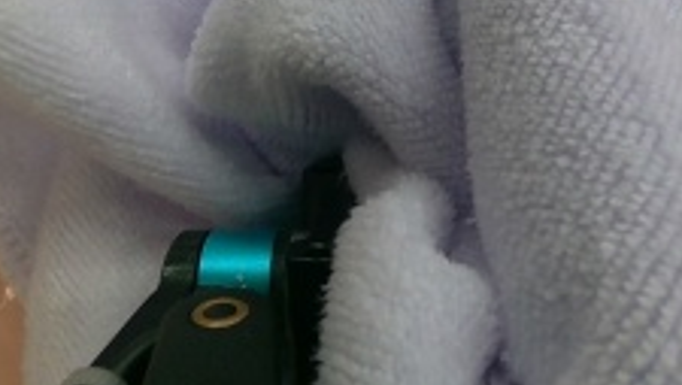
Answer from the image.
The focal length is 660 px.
depth of point (492, 104)
[a] 0.13 m [b] 0.07 m
Answer:
[b]
depth of point (413, 313)
[a] 0.07 m [b] 0.04 m [c] 0.13 m [d] 0.02 m
Answer:
[a]
depth of point (447, 286)
[a] 0.05 m [b] 0.07 m [c] 0.11 m
Answer:
[b]
depth of point (631, 341)
[a] 0.06 m [b] 0.04 m
Answer:
[a]
depth of point (301, 101)
[a] 0.15 m [b] 0.08 m
Answer:
[b]
depth of point (150, 350)
[a] 0.08 m [b] 0.05 m [c] 0.02 m [d] 0.03 m
Answer:
[a]
In the actual world, point (492, 104) is how far from point (301, 101)? I need it in m. A rough figure will do.
Answer:
0.03 m
